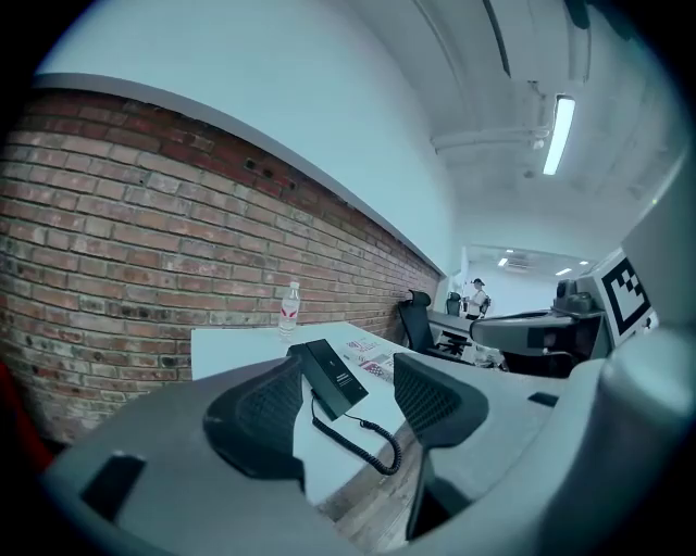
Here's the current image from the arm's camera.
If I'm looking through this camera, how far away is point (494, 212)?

2.425 meters

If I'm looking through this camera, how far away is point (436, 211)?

1.768 meters

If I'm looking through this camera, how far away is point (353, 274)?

1.041 meters

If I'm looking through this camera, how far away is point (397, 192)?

1.029 meters

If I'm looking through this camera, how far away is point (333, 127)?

0.573 meters

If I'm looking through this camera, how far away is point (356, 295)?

1.090 meters

